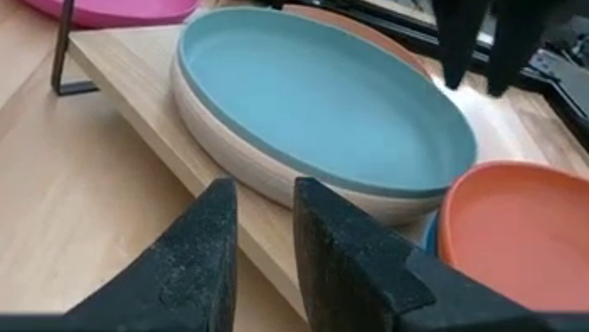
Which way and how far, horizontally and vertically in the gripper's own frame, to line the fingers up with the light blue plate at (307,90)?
Shift 4.4 cm right and 5.7 cm down.
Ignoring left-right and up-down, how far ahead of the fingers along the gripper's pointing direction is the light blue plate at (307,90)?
Approximately 22.7 cm.
